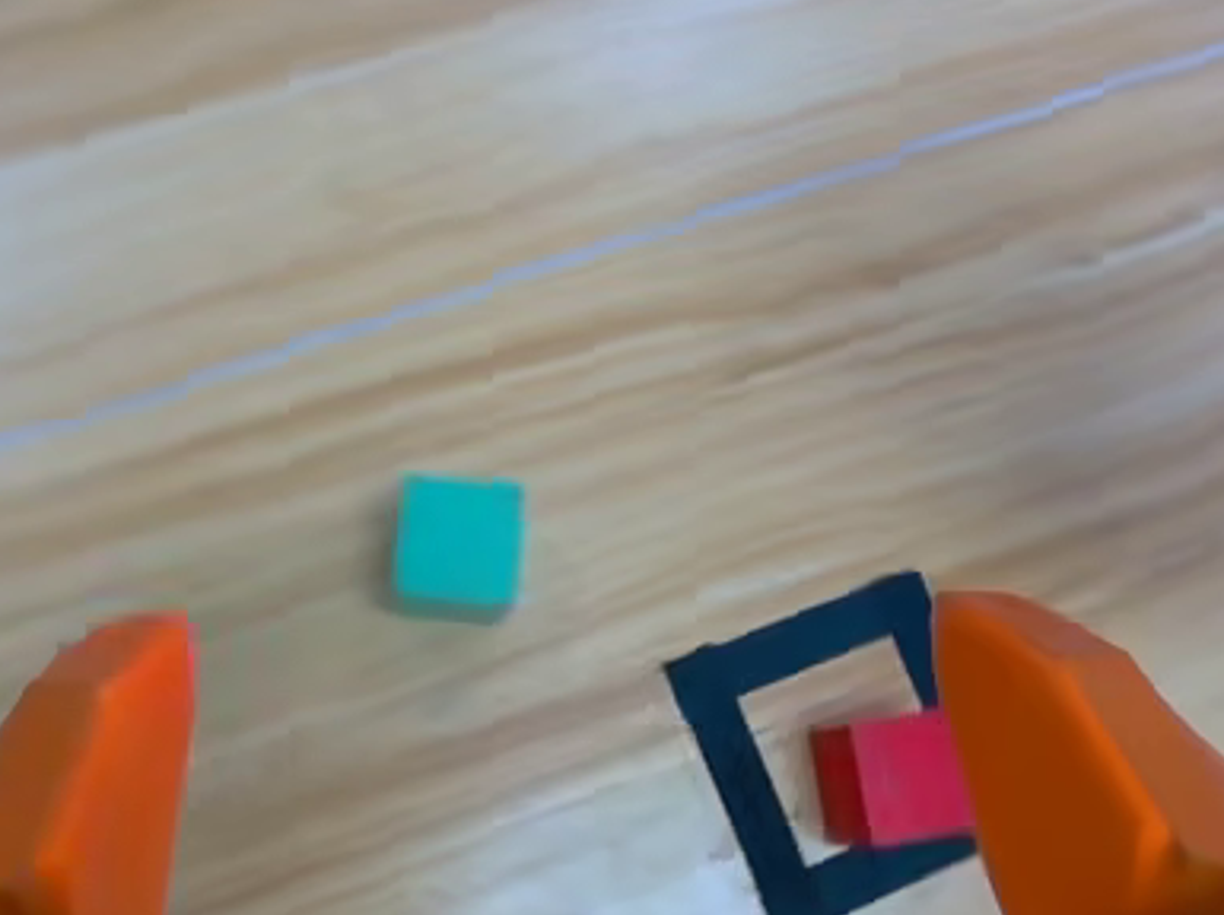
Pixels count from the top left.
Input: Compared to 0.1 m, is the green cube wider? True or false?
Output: false
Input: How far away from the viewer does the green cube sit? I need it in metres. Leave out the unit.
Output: 0.404
